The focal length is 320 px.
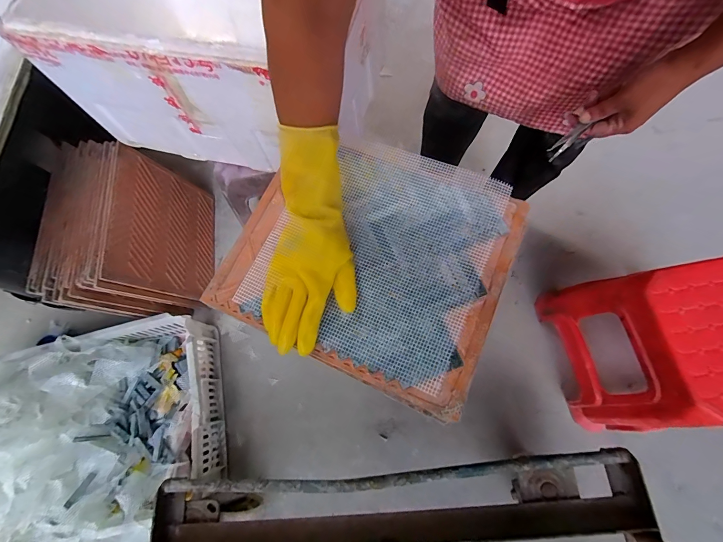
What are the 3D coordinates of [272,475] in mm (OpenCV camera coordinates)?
(-196, 450, 702)

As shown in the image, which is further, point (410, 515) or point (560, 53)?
point (410, 515)

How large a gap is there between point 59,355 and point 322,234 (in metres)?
0.706

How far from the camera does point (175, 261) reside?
797 mm

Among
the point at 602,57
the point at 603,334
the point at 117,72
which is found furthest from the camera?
the point at 603,334

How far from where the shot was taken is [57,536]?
56.7 cm

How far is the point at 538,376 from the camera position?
769mm

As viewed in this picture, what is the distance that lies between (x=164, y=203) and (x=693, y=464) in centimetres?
128.5

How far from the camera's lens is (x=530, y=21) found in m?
0.443

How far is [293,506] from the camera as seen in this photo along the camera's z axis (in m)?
0.693

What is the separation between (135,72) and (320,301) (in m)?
0.441

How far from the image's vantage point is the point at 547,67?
463mm

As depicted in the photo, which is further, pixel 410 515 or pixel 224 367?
pixel 224 367

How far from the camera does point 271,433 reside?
0.742 meters

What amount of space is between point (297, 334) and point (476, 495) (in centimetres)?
53.8

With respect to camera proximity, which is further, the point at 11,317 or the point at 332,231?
the point at 11,317

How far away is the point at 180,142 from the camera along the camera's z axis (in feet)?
2.060

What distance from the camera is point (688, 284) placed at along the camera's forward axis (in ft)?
1.647

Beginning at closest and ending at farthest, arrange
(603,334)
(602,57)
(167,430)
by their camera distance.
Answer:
1. (602,57)
2. (167,430)
3. (603,334)

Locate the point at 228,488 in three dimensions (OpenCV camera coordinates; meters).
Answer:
(-0.234, 0.383, 0.562)

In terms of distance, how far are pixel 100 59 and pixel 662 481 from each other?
1184 millimetres

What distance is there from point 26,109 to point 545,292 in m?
1.153

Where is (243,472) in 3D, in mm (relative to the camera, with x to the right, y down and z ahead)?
(-262, 449, 711)
